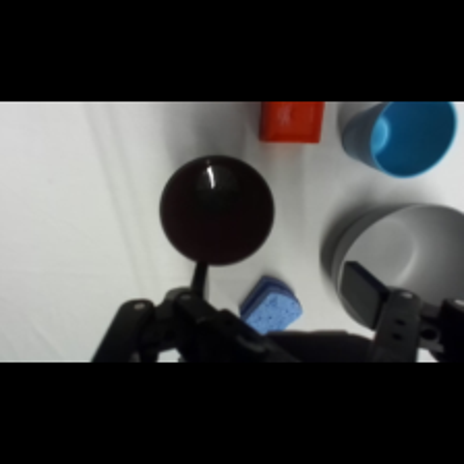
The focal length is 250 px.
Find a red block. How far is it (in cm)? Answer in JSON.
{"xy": [282, 121], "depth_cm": 25.3}
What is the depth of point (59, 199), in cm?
32.5
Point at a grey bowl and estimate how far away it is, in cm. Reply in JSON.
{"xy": [417, 249], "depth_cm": 35.2}
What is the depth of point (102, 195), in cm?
32.5
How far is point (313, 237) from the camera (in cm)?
35.2
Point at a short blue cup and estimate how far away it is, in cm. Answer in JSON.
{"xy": [396, 139], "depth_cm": 29.6}
